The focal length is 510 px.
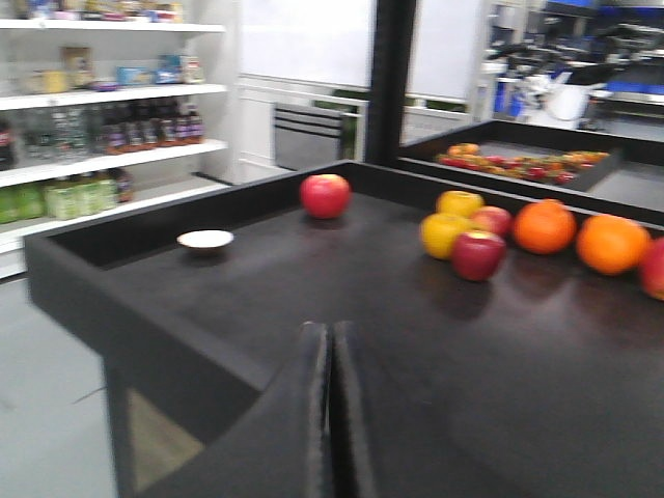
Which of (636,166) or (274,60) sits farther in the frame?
(274,60)

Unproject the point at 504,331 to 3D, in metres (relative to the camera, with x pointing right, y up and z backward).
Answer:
(0.223, -0.124, -0.661)

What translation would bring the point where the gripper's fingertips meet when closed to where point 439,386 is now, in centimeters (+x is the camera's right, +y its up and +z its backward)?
(11.6, -13.2, -43.1)

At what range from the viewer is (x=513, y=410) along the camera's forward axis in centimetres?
52.3

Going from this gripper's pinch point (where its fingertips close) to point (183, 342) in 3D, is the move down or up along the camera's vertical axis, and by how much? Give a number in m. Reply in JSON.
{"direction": "down", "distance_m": 0.072}

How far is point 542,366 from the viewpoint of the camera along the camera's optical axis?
0.593 metres

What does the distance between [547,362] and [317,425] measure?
1.953ft

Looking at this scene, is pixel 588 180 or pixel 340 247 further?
pixel 588 180

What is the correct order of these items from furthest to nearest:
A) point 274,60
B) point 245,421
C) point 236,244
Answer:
point 274,60 > point 236,244 > point 245,421

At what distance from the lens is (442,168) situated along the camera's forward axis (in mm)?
1178

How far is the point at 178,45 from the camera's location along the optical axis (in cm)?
287.1

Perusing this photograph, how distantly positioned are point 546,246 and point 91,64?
242.2cm

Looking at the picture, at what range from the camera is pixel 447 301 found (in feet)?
2.389

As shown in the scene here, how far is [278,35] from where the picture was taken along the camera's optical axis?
2.223m

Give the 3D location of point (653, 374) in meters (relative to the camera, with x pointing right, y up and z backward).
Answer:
(0.366, -0.158, -0.588)

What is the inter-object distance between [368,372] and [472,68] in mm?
1733

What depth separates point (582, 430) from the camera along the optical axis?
0.499 m

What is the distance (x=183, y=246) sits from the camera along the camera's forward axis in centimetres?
85.5

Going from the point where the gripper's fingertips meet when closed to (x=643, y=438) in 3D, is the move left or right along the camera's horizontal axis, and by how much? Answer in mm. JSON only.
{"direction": "right", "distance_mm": 298}

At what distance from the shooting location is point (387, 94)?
3.770 feet

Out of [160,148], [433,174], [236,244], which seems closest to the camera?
[236,244]

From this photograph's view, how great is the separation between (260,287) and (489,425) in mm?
363

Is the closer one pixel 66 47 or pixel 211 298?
pixel 211 298

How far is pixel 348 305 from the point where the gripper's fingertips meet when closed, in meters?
0.586

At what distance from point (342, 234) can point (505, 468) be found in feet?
1.802

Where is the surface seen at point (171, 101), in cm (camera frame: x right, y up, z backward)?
(-85.0, 71.9, -276.5)

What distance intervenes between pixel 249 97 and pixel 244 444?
8.498 ft
